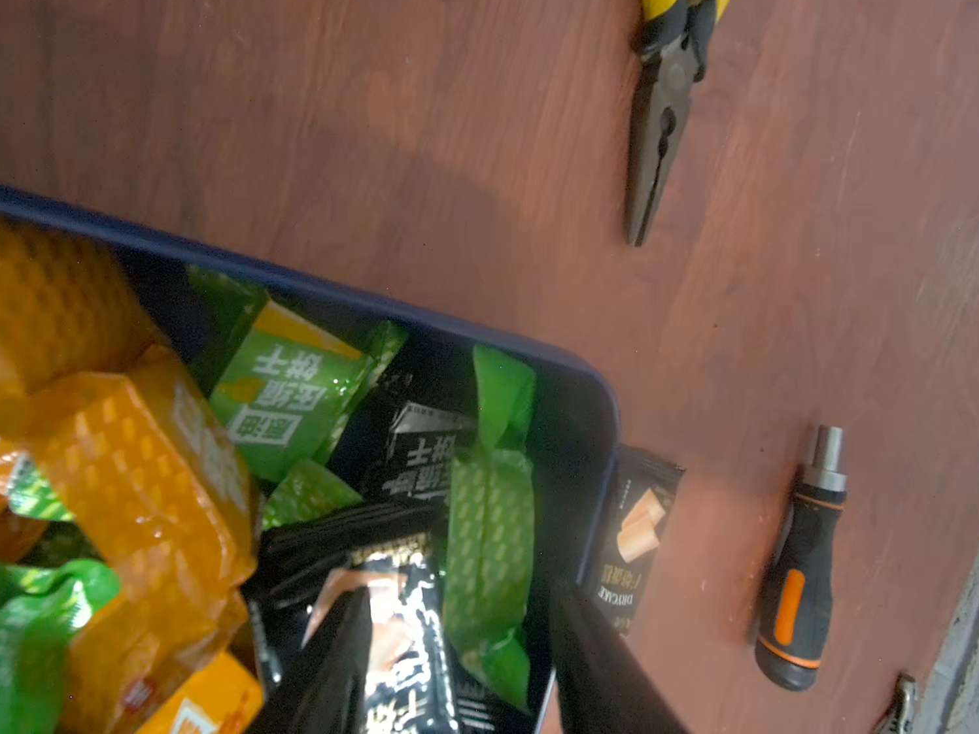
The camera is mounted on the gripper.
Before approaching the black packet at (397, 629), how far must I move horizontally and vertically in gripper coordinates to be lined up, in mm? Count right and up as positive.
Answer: (-18, -25)
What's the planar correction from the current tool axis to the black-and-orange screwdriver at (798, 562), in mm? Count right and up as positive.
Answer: (206, -145)
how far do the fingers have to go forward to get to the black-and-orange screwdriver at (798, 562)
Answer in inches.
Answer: 4.9
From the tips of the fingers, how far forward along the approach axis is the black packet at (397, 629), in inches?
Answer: 0.4
